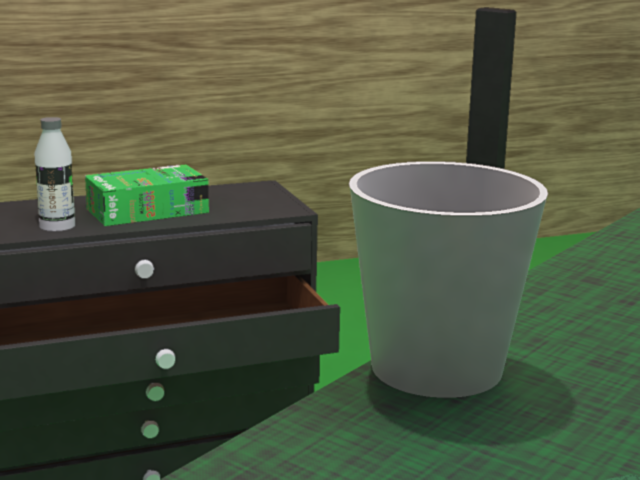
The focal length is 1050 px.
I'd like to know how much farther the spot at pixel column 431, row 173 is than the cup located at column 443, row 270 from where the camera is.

Along the optical axis, the spot at pixel column 431, row 173 lies beyond the cup located at column 443, row 270 by 7 centimetres.

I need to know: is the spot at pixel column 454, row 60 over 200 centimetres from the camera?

yes

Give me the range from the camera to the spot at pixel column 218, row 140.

From the viewpoint of this photo, the spot at pixel column 218, row 140 is 267 centimetres away.

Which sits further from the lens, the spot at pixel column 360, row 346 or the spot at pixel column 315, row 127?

Comparing the spot at pixel column 315, row 127 with the spot at pixel column 360, row 346, the object at greater depth is the spot at pixel column 315, row 127.

